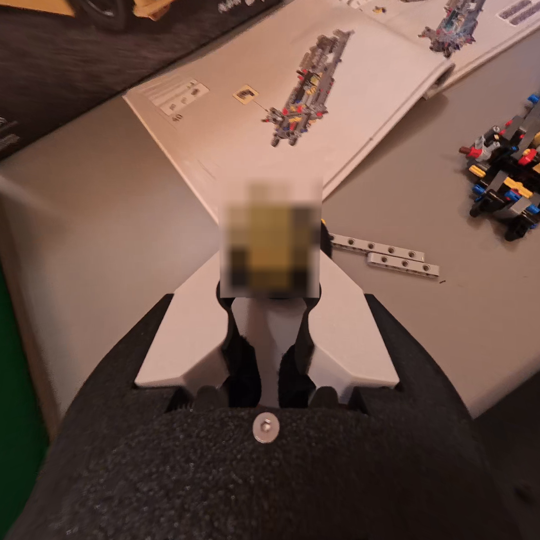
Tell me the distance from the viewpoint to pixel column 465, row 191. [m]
0.20 m

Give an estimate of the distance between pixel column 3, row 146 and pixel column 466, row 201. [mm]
420 mm

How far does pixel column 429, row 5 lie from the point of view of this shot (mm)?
279 mm

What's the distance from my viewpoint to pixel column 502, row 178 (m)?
0.20 m

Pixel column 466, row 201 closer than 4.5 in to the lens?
nope

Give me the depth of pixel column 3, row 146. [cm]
21 cm

